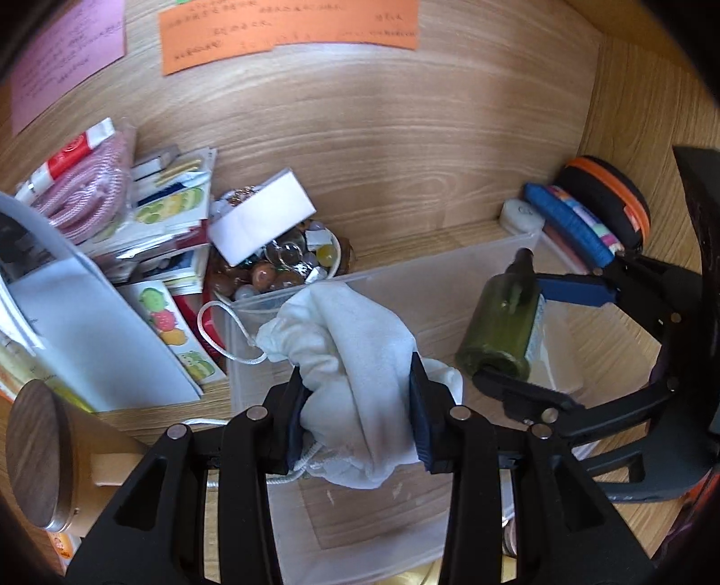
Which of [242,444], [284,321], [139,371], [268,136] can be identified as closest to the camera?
[242,444]

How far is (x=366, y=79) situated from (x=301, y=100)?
2.28 inches

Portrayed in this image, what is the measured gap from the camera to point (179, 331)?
5.87 inches

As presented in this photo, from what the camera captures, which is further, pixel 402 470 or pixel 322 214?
pixel 322 214

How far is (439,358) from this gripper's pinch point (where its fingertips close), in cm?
10.6

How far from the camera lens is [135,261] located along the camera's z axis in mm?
114

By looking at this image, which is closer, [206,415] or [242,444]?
[242,444]

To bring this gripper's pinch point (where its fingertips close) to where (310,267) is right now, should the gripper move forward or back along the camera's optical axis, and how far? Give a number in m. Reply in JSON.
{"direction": "forward", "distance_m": 0.072}

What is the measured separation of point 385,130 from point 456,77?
0.312 ft

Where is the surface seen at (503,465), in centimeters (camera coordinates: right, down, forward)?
(4.3, 5.2, 6.3)

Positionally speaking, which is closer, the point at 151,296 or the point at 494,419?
the point at 151,296

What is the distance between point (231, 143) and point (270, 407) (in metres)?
0.20

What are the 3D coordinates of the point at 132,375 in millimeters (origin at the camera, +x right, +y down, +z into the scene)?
(-169, 62, 147)

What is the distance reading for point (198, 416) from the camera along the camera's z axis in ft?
0.57

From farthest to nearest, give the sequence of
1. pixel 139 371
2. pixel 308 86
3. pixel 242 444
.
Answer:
pixel 308 86, pixel 139 371, pixel 242 444

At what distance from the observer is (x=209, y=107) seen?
156mm

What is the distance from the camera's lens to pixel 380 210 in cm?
28.6

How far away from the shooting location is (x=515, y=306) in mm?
122

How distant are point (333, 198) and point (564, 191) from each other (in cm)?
32.1

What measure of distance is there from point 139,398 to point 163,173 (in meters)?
0.18

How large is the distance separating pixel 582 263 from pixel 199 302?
40.2 centimetres

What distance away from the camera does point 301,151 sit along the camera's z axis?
0.701ft

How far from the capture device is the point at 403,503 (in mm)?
140

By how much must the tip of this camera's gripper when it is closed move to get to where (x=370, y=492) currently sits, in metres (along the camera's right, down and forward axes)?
(0.007, 0.096, 0.015)

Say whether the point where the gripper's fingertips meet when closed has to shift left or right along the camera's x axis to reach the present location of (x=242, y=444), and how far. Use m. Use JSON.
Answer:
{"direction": "left", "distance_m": 0.031}

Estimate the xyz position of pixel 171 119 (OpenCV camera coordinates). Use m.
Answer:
(-0.148, -0.135, 0.148)

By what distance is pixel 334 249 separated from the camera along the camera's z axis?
0.22m
